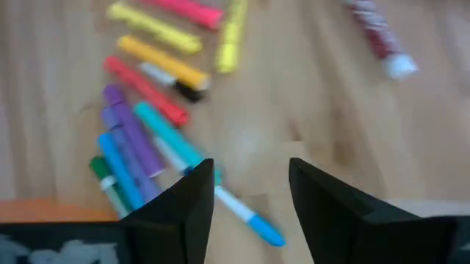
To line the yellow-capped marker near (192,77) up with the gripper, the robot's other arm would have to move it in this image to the right.
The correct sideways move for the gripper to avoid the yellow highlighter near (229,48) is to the right.
